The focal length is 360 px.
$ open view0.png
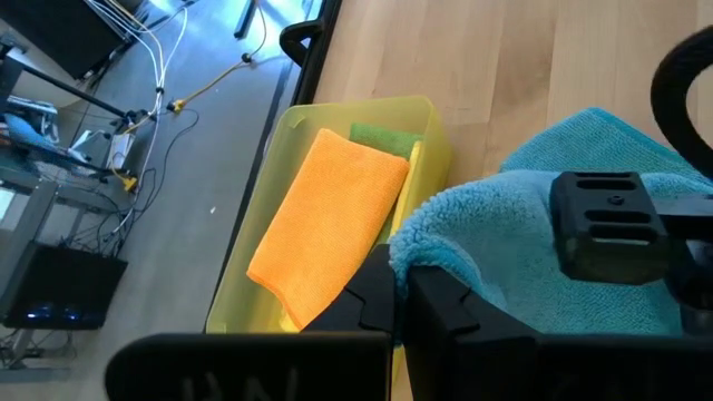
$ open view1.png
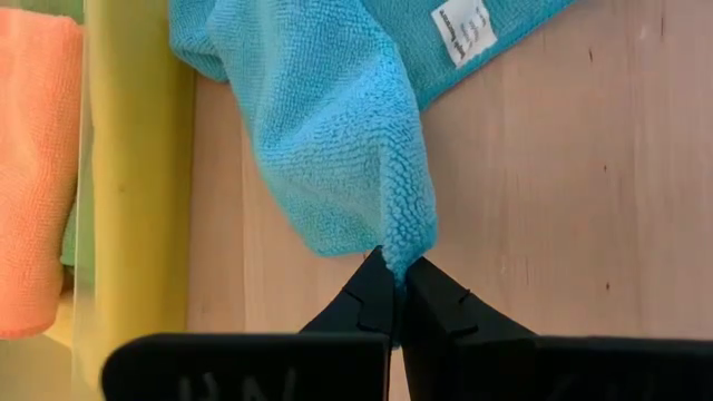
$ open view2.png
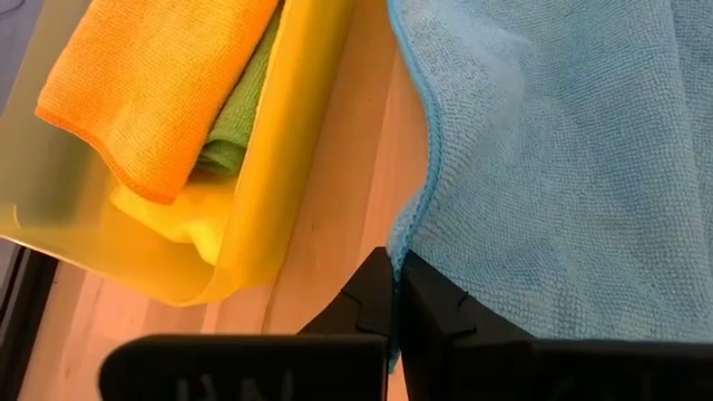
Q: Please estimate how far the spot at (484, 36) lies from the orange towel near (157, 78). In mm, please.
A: 168 mm
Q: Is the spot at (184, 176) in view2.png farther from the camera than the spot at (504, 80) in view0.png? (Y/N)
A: N
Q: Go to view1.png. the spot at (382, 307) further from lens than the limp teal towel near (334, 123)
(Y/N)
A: N
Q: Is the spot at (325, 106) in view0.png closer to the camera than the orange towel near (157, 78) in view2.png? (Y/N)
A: N
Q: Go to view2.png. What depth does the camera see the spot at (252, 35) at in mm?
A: 182 mm
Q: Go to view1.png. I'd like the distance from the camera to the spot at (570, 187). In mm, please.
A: 146 mm
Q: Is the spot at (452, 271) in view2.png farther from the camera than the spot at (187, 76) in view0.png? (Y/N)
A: N
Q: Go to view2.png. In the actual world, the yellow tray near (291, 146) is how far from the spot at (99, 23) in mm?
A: 124 mm
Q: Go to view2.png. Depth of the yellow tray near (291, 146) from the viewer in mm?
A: 200 mm
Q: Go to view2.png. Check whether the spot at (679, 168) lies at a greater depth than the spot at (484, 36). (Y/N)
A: N
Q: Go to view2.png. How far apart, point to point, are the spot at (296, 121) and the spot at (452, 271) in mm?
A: 118 mm
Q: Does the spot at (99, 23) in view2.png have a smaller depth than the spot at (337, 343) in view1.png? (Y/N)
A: N
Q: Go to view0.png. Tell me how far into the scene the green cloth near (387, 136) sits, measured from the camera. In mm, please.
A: 331 mm
